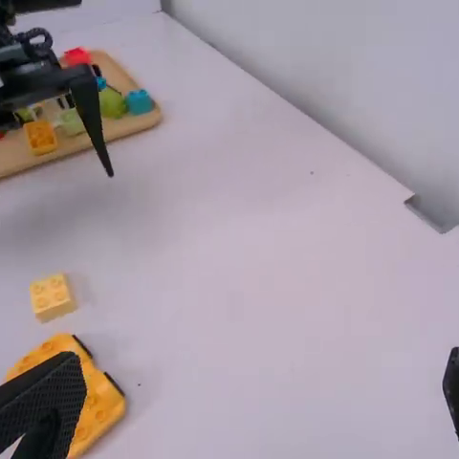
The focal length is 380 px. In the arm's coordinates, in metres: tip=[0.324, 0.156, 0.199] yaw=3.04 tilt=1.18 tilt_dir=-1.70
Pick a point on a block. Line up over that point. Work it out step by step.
Block: at (52, 297)
Where the gripper would land: below the picture
Offset right in the picture ≈ -0.182 m
Offset up in the picture ≈ 0.148 m
Picture right, in the arm's axes = (cos(yaw), sin(yaw)) = (cos(3.04), sin(3.04)) = (-0.995, 0.101)
Picture up, in the arm's axes = (-sin(yaw), cos(yaw)) = (-0.101, -0.995)
Move = offset right × picture right + offset up × picture up = -0.182 × (-0.995, 0.101) + 0.148 × (-0.101, -0.995) = (0.166, -0.166) m
Target = tip + move = (0.324, 0.156) + (0.166, -0.166) = (0.490, -0.010) m
Length of the move = √(0.166² + (-0.166)²) = 0.235 m
Lined up already (within 0.02 m)? 0.235 ≥ 0.02, so no
